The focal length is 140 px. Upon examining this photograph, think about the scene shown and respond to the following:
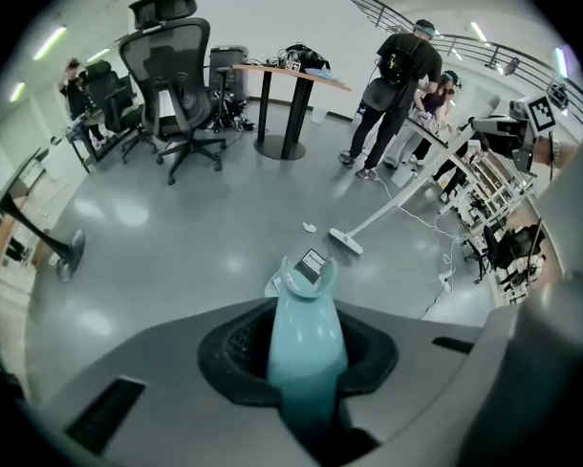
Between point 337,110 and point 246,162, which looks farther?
point 337,110

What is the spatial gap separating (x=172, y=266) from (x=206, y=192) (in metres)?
0.552

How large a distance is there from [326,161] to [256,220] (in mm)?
1081

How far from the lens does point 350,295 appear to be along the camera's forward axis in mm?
769

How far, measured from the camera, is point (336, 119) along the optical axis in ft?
8.354

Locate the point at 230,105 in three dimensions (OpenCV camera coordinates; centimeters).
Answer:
(-74.7, -153.9, 132.2)

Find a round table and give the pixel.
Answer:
(290, 75)

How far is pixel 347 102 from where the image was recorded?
2.326m

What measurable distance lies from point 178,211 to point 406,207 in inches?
84.34

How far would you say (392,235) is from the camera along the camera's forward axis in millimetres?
1079

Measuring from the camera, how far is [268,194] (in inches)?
40.52

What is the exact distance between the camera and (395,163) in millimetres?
1743

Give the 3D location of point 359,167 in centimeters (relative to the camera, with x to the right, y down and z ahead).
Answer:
(82.2, -78.8, 154.2)

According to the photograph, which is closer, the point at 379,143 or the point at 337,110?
the point at 379,143

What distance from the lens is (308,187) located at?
3.802 feet

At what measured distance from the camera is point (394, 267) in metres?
0.923

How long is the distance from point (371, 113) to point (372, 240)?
117.1cm

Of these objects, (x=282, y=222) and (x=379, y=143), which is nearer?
(x=282, y=222)
